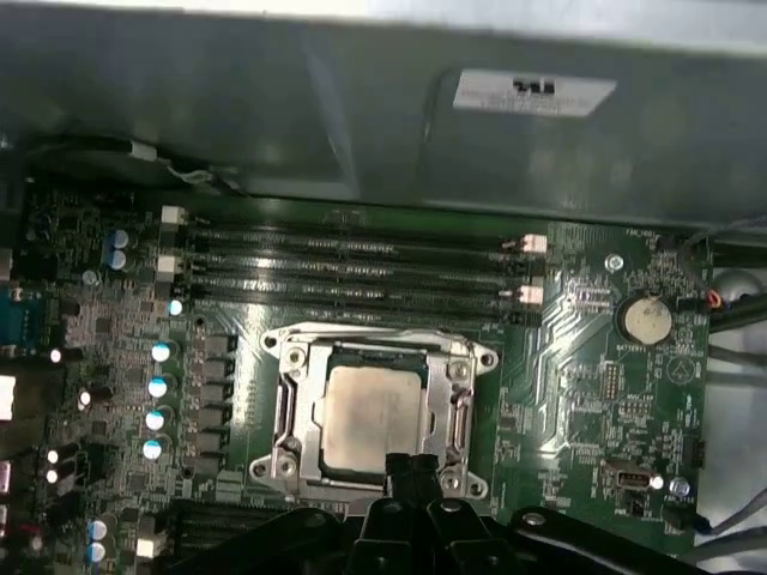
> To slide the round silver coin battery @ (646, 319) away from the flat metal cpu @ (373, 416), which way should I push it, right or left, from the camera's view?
right
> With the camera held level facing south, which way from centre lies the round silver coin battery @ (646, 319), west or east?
west
